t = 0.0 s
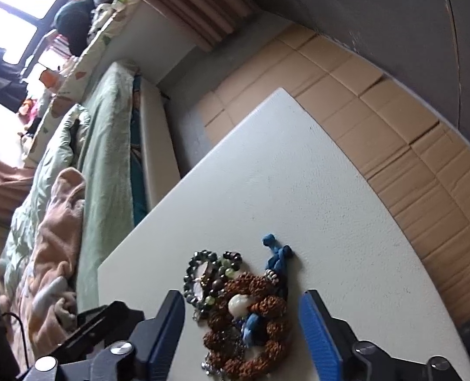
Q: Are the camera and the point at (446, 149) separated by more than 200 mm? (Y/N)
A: Y.
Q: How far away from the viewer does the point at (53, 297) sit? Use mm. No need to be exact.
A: 452
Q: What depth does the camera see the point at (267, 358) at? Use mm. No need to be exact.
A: 171
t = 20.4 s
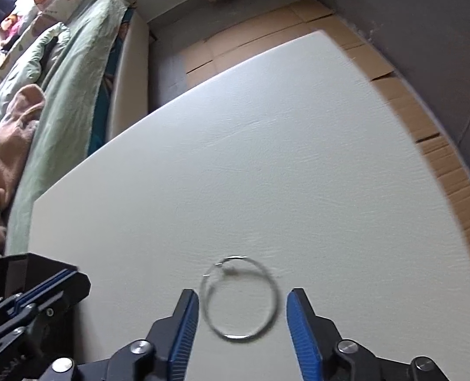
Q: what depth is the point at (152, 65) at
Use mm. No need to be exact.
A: 1250
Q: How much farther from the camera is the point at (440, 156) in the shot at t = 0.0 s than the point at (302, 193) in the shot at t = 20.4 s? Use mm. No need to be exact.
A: 362
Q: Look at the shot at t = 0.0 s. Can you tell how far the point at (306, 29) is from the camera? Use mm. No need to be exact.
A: 1069
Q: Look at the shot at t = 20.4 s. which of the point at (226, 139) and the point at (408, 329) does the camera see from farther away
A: point at (226, 139)
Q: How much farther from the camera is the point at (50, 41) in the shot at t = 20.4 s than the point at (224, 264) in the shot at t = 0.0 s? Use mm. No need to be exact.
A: 439
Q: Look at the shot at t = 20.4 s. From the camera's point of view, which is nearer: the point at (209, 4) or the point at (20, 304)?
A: point at (20, 304)
